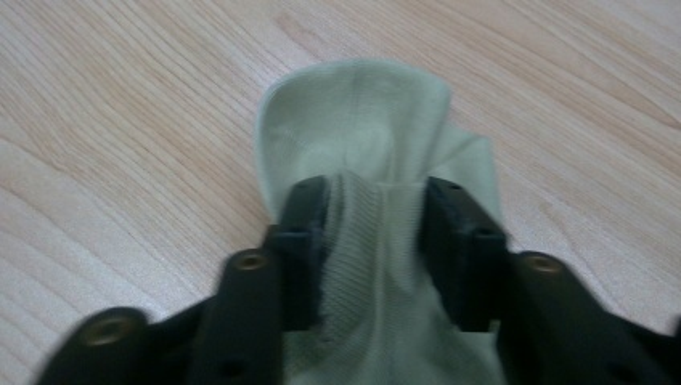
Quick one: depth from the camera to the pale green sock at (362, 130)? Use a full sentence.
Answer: The distance between the lens and the pale green sock at (362, 130) is 4.1 inches.
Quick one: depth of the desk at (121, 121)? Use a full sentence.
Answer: The distance between the lens and the desk at (121, 121) is 4.7 inches.
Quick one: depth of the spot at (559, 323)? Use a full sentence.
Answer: The distance between the lens and the spot at (559, 323) is 2.1 inches.
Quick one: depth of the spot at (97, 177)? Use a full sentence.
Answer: The distance between the lens and the spot at (97, 177) is 4.5 inches.
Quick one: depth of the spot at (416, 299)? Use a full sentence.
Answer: The distance between the lens and the spot at (416, 299) is 3.6 inches.
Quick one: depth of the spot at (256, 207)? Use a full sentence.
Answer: The distance between the lens and the spot at (256, 207) is 4.4 inches.
